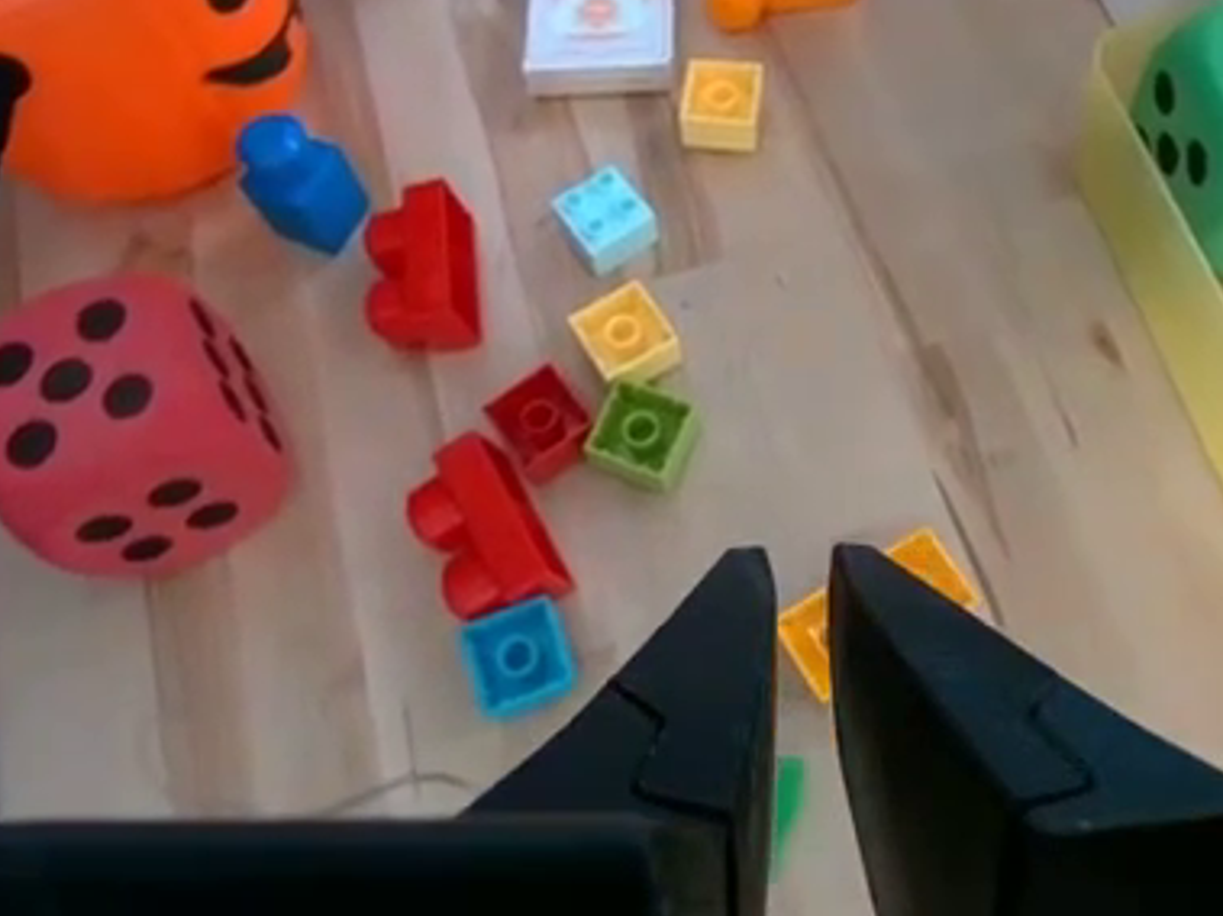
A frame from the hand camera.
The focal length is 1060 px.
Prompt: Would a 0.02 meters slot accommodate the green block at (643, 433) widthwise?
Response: No

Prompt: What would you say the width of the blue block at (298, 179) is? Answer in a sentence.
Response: In reality, the blue block at (298, 179) is 4.0 centimeters wide.

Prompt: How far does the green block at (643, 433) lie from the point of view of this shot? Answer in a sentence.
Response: The green block at (643, 433) sits 39.3 centimeters from the camera.

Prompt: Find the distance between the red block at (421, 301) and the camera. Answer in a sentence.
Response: The red block at (421, 301) appears at a camera distance of 40.2 centimeters.

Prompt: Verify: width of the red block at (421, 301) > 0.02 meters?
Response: Yes

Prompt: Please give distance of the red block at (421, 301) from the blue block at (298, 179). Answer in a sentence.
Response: The estimated distance from the blue block at (298, 179) to the red block at (421, 301) is 7.1 centimeters.

